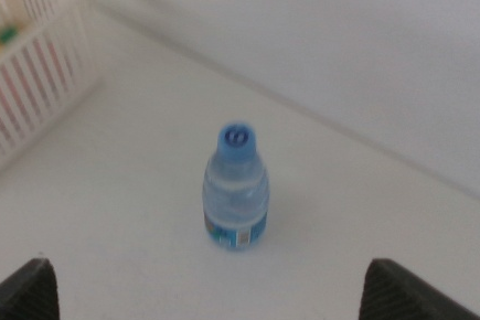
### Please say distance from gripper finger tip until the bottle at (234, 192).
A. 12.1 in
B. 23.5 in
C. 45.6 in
A

